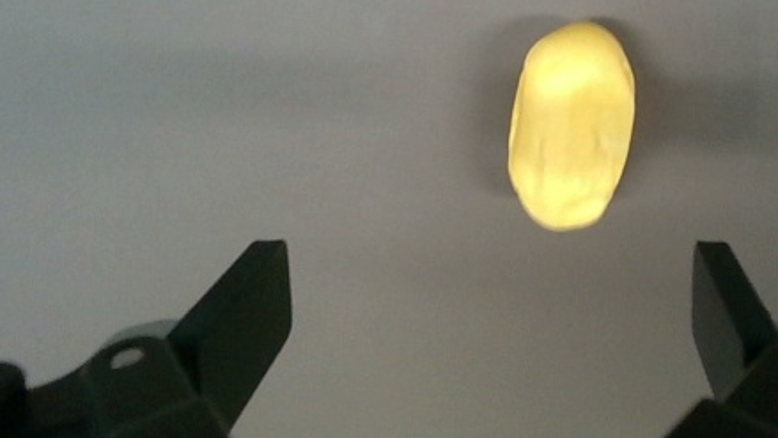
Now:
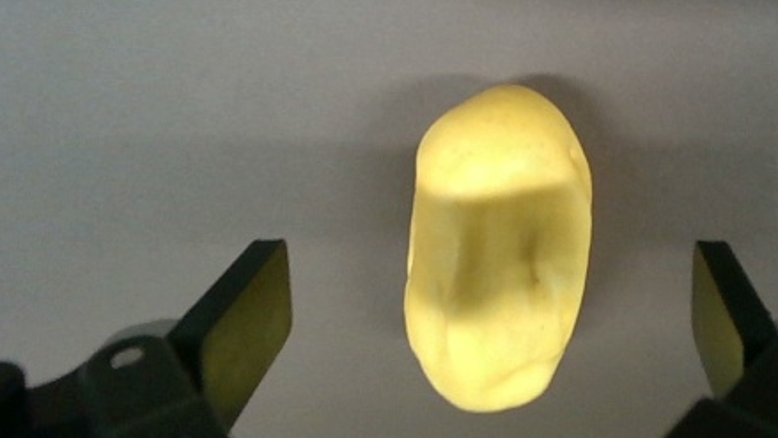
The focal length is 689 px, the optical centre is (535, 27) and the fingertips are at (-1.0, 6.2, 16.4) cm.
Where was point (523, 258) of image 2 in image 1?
[596, 131]
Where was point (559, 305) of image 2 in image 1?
[611, 162]
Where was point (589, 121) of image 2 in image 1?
[638, 49]
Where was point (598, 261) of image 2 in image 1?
[637, 145]
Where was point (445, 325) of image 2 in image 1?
[538, 169]
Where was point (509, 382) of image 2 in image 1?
[578, 207]
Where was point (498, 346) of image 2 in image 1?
[573, 184]
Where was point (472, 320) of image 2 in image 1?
[556, 166]
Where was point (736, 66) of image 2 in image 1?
[749, 16]
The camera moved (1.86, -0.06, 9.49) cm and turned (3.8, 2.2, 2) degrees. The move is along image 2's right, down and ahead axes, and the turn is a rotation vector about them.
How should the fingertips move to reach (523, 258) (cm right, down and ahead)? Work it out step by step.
In image 1: (596, 131)
Lens distortion: small
Corrected for the turn = (596, 131) rotated by (-3.8, -2.2, -2) degrees = (574, 176)
Disparity in y = 176 − 258 = -82 px
Pixels from centre = 176 − 27 = 149 px
Depth = (focal length × move down − pixels from centre × move ahead) / disparity = (689 × (-0.06) − 149 × 9.49) / (-82) = (-41.34 − 1414.01) / (-82) = -1455.35 / (-82) = 17.7 cm
Right of the camera = (x − centre x) × depth / focal length = (523 − 535) × 17.7 / 689 = -0.3 cm
Down from the camera = (y − centre y) × depth / focal length = (258 − 27) × 17.7 / 689 = 5.9 cm
From the fingertips = (right, down, depth) − fingertips = (-0.3, 5.9, 17.7) − (-1.0, 6.2, 16.4) = (0.7, -0.3, 1.3) cm
Between the fingers? maybe
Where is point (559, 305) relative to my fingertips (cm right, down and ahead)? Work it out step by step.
In image 1: (611, 162)
Lens distortion: small
Corrected for the turn = (611, 162) rotated by (-3.8, -2.2, -2) degrees = (591, 207)
Disparity in y = 207 − 305 = -98 px
Pixels from centre = 207 − 27 = 180 px
Depth = (focal length × move down − pixels from centre × move ahead) / disparity = (689 × (-0.06) − 180 × 9.49) / (-98) = (-41.34 − 1708.2) / (-98) = -1749.54 / (-98) = 17.9 cm
Right of the camera = (x − centre x) × depth / focal length = (559 − 535) × 17.9 / 689 = 0.6 cm
Down from the camera = (y − centre y) × depth / focal length = (305 − 27) × 17.9 / 689 = 7.2 cm
From the fingertips = (right, down, depth) − fingertips = (0.6, 7.2, 17.9) − (-1.0, 6.2, 16.4) = (1.6, 1.0, 1.5) cm
Between the fingers? maybe
